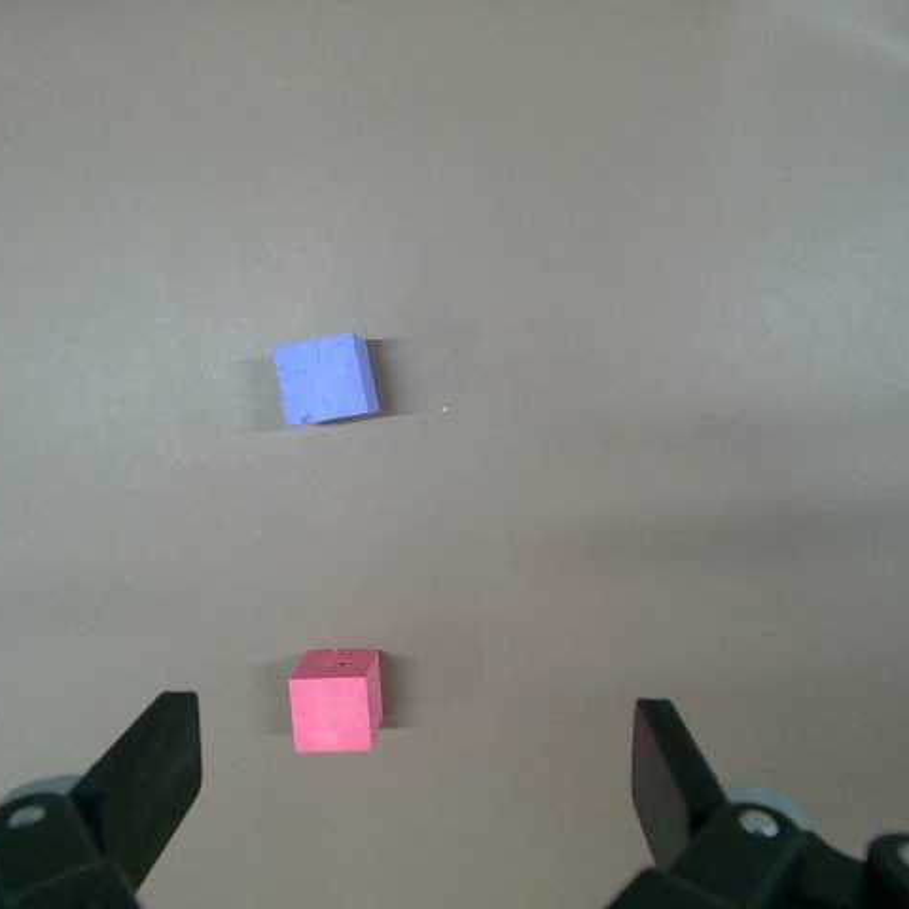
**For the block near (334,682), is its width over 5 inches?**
No.

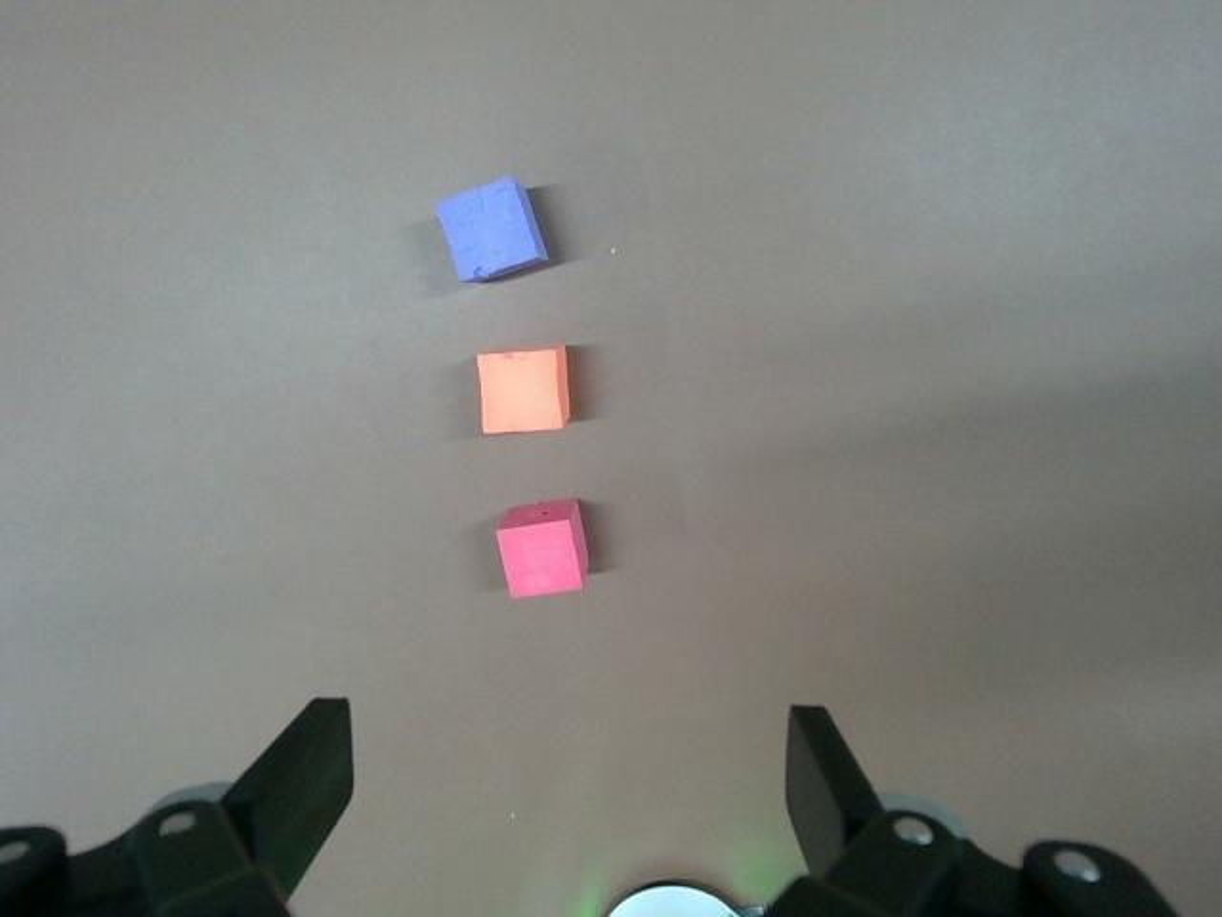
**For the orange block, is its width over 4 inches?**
No.

